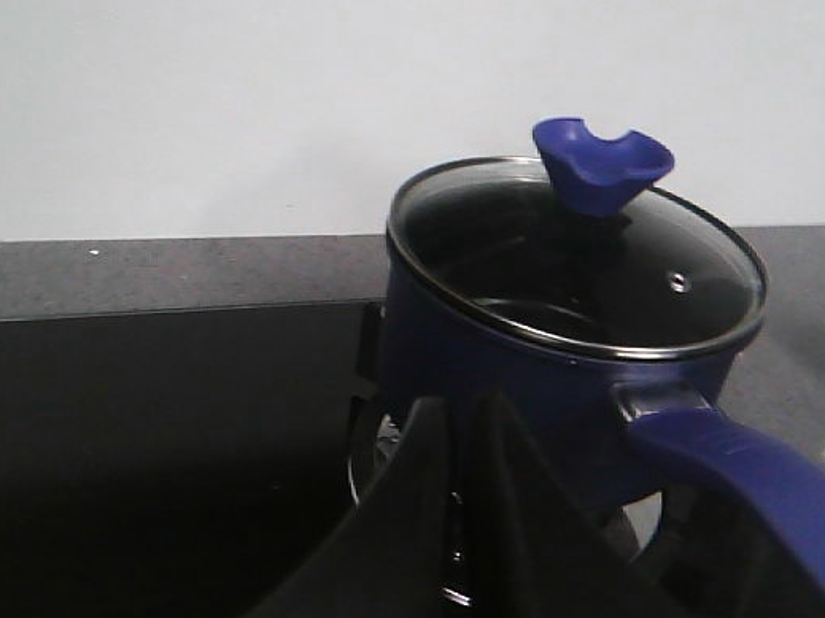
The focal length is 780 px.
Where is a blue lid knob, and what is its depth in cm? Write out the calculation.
Pixel: (596, 175)
Opposite edges: (541, 157), (653, 182)
Size in the image = √((653 - 541)² + (182 - 157)²) = 115 px
Physical size ≈ 4.5 cm
Depth = focal length × physical size / size in the image = 780 × 4.5 / 115 = 30.5 cm
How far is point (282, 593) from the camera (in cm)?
6.5
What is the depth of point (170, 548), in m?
0.351
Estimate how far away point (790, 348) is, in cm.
57.3
